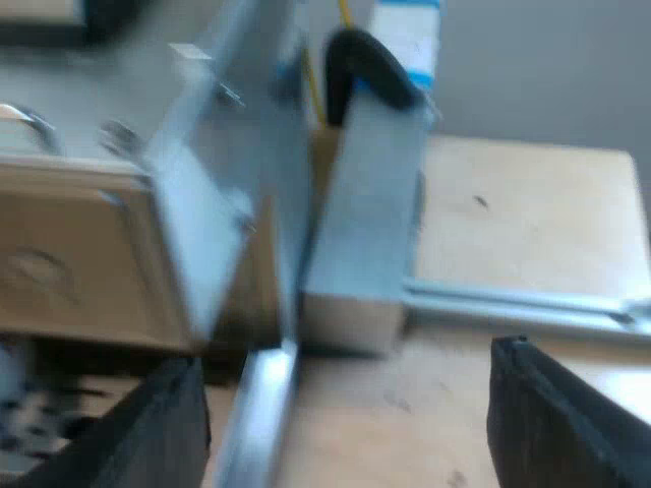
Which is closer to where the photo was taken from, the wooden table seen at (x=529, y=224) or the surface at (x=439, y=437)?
I'd say the surface at (x=439, y=437).
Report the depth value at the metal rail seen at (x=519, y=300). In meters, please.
I'd estimate 0.583 m.
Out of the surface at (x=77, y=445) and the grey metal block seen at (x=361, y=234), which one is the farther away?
My answer is the grey metal block seen at (x=361, y=234).
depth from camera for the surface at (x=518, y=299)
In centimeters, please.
Close to 58.4 cm.
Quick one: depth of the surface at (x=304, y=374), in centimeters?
Maybe 53.6 cm.
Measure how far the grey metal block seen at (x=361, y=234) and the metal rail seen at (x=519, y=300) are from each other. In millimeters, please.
My estimate is 166 mm.
